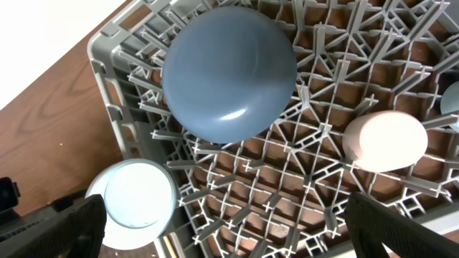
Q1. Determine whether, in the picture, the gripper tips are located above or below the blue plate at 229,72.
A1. Below.

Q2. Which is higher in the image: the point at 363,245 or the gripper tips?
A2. The gripper tips.

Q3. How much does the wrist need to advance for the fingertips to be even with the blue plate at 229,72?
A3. Around 22.2 cm.

